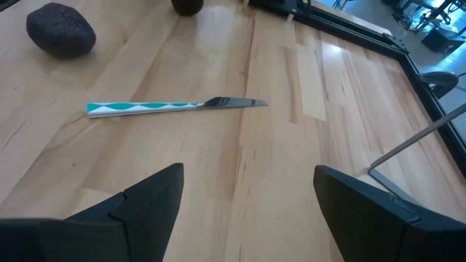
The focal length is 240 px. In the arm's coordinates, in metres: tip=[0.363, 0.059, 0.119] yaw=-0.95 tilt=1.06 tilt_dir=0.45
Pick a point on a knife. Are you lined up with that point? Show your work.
Knife: at (115, 108)
Spot straight below the gripper: (199, 244)
Offset right in the image ≈ -0.105 m
Offset up in the image ≈ 0.126 m
Image right, in the arm's axes = (cos(yaw), sin(yaw)) = (cos(-0.95), sin(-0.95)) = (0.582, -0.813)
Image up, in the arm's axes = (-sin(yaw), cos(yaw)) = (0.813, 0.582)
Move = offset right × image right + offset up × image up = -0.105 × (0.582, -0.813) + 0.126 × (0.813, 0.582) = (0.041, 0.159) m
New position = tip + move = (0.363, 0.059) + (0.041, 0.159) = (0.404, 0.218) m
Length of the move = √(0.041² + 0.159²) = 0.164 m
Lined up (within 0.02 m)? 0.164 ≥ 0.02, so no
